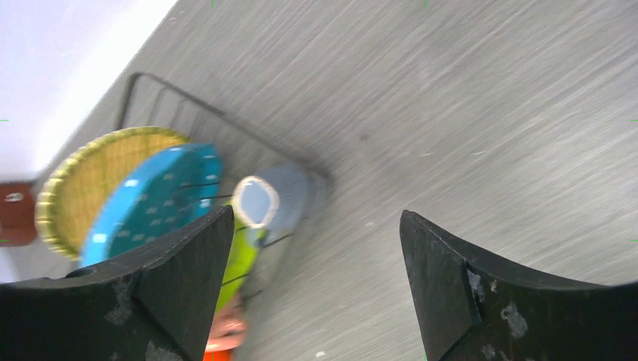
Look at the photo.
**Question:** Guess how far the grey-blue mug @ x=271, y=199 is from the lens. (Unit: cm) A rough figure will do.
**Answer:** 28

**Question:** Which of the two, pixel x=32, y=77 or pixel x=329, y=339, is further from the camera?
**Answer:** pixel x=32, y=77

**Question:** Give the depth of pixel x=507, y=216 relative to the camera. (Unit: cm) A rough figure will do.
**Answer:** 30

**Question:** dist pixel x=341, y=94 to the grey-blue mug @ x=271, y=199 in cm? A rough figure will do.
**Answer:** 16

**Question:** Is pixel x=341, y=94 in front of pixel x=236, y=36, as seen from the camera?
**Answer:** yes

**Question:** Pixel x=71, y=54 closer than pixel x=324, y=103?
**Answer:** no

